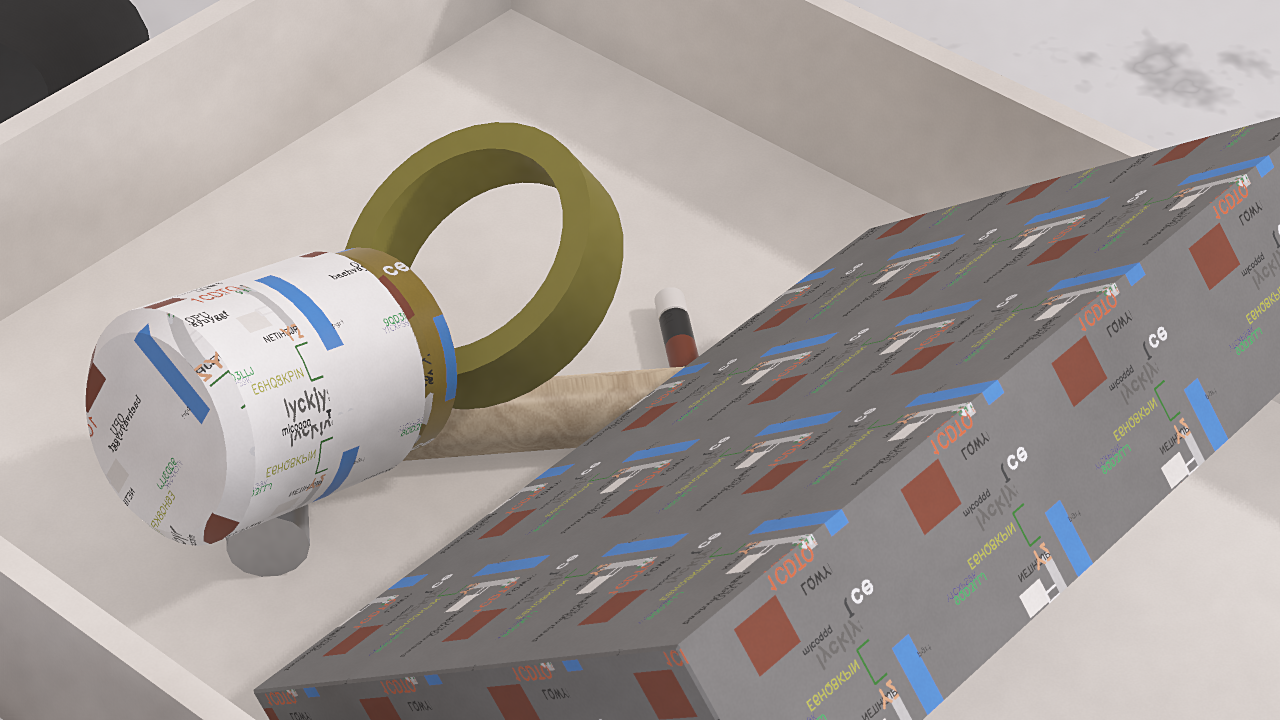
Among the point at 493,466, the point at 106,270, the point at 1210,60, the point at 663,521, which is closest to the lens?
the point at 663,521

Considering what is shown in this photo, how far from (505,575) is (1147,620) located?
0.234 meters

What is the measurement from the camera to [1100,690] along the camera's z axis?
93.2 centimetres

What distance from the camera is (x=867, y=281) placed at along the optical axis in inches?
37.64

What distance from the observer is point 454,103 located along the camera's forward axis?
3.838 feet

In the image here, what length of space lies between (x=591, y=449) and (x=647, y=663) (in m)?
0.227

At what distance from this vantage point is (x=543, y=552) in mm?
843

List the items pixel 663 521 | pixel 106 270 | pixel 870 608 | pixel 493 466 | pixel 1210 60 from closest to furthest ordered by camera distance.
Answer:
pixel 870 608 < pixel 663 521 < pixel 493 466 < pixel 106 270 < pixel 1210 60

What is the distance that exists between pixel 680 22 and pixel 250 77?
16.9 cm

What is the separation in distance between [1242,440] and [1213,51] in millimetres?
240

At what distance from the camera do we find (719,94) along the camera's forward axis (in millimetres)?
1158

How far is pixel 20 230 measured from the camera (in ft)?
3.460

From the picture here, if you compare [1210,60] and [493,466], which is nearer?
[493,466]

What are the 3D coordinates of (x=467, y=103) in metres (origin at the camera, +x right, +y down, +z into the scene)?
(-0.068, -0.101, 1.170)

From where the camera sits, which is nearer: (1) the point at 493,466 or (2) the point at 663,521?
(2) the point at 663,521

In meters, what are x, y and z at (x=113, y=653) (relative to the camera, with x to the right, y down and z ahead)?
(-0.150, 0.084, 0.844)

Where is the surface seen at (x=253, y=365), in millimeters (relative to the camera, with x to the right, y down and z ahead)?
(-116, 2, 886)

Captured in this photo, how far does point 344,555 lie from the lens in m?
0.977

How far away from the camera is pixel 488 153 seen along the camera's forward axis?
39.50 inches

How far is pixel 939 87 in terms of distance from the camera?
107.2 centimetres

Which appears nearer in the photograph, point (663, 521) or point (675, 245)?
point (663, 521)

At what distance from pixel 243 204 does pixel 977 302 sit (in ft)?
1.193

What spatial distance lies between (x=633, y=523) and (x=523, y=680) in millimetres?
82
